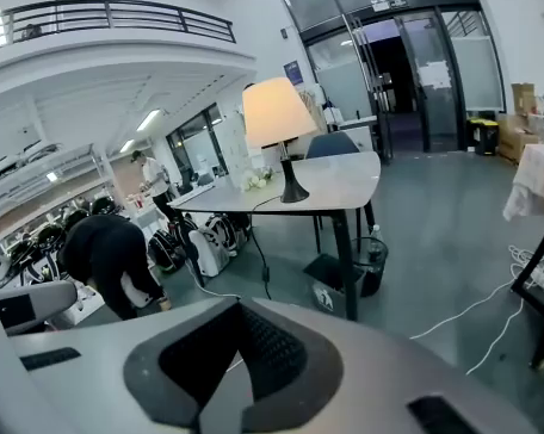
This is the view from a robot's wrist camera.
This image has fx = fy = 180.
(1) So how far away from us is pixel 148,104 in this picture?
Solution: 2.941 m
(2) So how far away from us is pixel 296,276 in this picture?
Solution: 1.250 m
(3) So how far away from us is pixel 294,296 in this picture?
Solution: 1.099 m
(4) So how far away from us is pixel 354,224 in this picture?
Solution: 1.615 m
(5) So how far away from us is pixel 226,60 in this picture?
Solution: 2.411 m
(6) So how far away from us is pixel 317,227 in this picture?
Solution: 1.357 m
